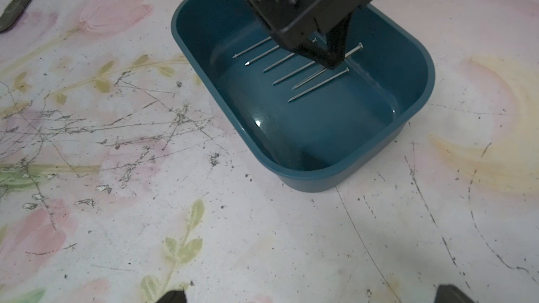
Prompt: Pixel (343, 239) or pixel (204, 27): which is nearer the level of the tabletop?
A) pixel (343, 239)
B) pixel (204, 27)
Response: A)

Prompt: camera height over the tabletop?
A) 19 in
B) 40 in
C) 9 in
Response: C)

